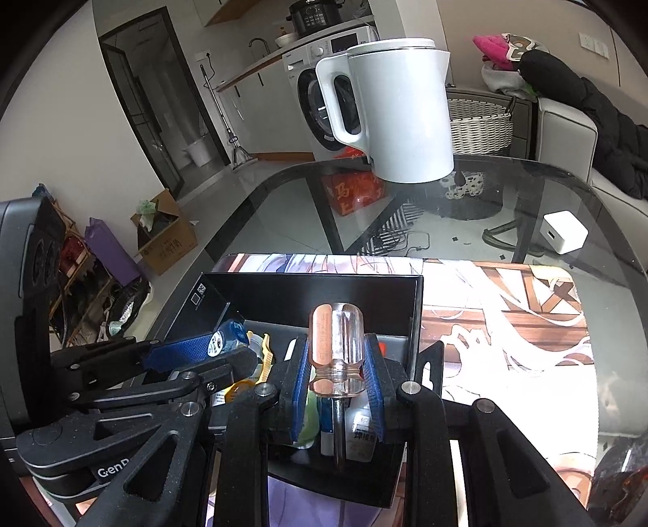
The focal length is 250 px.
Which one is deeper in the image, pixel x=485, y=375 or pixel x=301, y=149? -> Pixel x=301, y=149.
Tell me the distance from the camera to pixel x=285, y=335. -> ~21.2 cm.
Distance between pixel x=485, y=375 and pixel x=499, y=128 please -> ~86.2 cm.
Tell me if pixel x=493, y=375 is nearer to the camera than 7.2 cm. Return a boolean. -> False
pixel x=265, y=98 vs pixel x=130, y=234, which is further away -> Pixel x=265, y=98.
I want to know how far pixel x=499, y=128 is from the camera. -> ~58.7 cm.
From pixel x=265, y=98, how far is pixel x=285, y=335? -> ~189.7 cm.
